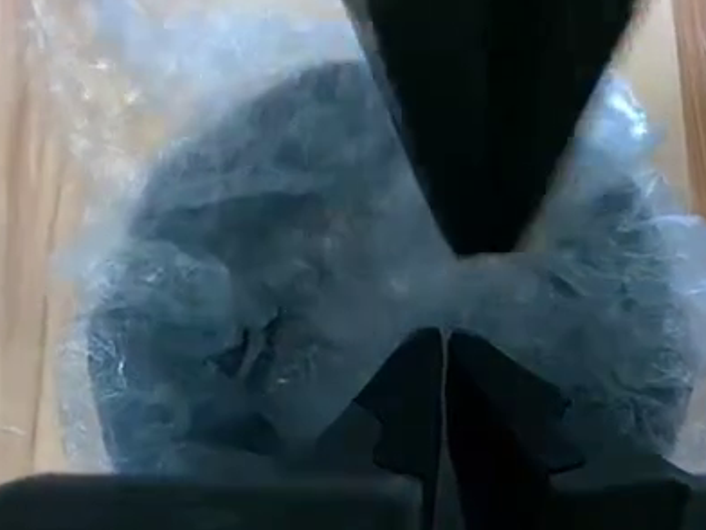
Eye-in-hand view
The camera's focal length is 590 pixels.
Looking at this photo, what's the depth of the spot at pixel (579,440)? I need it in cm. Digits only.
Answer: 6.3
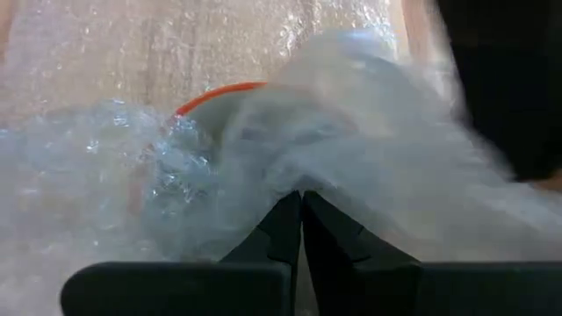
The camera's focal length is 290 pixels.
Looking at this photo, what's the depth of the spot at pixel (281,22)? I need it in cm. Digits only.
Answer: 17.4
